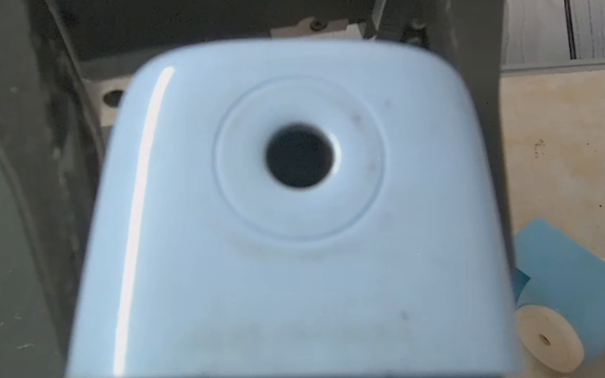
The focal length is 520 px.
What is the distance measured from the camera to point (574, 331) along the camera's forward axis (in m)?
0.34

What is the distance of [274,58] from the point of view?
0.240 ft

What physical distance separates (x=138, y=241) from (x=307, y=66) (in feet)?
0.10

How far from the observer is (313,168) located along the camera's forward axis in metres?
0.07

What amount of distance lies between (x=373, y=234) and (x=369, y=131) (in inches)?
0.55

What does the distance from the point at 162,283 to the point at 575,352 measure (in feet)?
1.16

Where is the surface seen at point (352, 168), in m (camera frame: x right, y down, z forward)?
(0.006, -0.002, 0.068)

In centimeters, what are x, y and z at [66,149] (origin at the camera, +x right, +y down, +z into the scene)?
(-4.1, -0.7, 9.2)

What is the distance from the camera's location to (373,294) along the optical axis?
6.1cm

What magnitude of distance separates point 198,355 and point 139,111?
0.099ft

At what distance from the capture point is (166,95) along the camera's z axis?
69 mm

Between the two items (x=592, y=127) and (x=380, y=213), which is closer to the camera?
(x=380, y=213)

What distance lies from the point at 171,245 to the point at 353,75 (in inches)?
1.29

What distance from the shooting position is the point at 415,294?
0.06 metres

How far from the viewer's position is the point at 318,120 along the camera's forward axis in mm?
71

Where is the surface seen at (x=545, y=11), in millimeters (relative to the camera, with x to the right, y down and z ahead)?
(291, -199, 608)

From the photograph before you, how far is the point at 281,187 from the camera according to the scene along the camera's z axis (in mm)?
67

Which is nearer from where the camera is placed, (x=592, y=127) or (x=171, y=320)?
(x=171, y=320)

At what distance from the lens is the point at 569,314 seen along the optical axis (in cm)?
34.4
